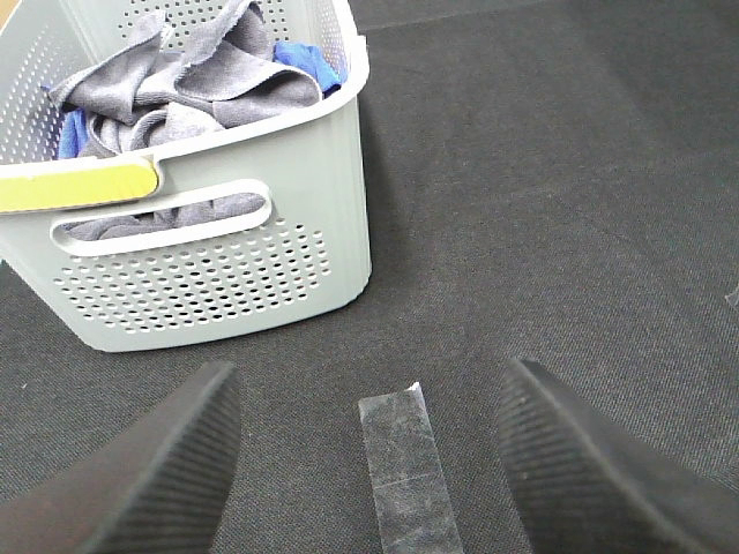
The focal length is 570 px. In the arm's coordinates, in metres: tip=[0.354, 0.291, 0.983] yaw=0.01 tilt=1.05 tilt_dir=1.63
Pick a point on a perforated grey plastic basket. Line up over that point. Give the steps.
Perforated grey plastic basket: at (232, 290)
Spot straight below the gripper: below the picture
Gap right in the picture ≈ -0.103 m
Gap up in the picture ≈ 0.172 m
Picture right, in the arm's axes = (cos(yaw), sin(yaw)) = (cos(0.01), sin(0.01)) = (1.000, 0.010)
Picture up, in the arm's axes = (-sin(yaw), cos(yaw)) = (-0.010, 1.000)
Move = gap right * picture right + gap up * picture up = -0.103 * (1.000, 0.010) + 0.172 * (-0.010, 1.000) = (-0.105, 0.171) m
Goal = tip + move = (0.354, 0.291) + (-0.105, 0.171) = (0.249, 0.462) m
Distance to move = sqrt((-0.105)^2 + 0.171^2) = 0.201 m
Lined up already (within 0.02 m)? 0.201 >= 0.02, so no
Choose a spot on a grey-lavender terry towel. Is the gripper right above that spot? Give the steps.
Grey-lavender terry towel: at (209, 87)
Spot straight below the gripper: below the picture
Gap right in the picture ≈ -0.137 m
Gap up in the picture ≈ 0.344 m
Picture right, in the arm's axes = (cos(yaw), sin(yaw)) = (cos(0.01), sin(0.01)) = (1.000, 0.010)
Picture up, in the arm's axes = (-sin(yaw), cos(yaw)) = (-0.010, 1.000)
Move = gap right * picture right + gap up * picture up = -0.137 * (1.000, 0.010) + 0.344 * (-0.010, 1.000) = (-0.140, 0.343) m
Goal = tip + move = (0.354, 0.291) + (-0.140, 0.343) = (0.214, 0.634) m
Distance to move = sqrt((-0.140)^2 + 0.343^2) = 0.370 m
Lined up (within 0.02 m)? 0.370 >= 0.02, so no
